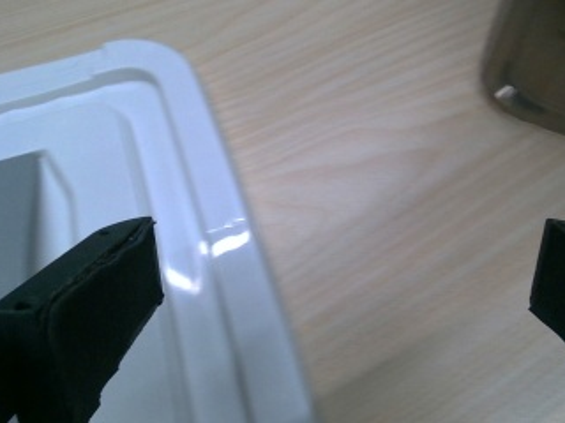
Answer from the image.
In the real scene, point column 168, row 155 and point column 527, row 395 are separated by 164 mm, point to point.
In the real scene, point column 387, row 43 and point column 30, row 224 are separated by 185 mm, point to point.
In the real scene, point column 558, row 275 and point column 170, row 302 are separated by 120 mm, point to point.
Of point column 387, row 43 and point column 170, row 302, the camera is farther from point column 387, row 43.
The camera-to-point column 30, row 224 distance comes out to 152 mm.
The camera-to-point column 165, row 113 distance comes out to 181 mm.
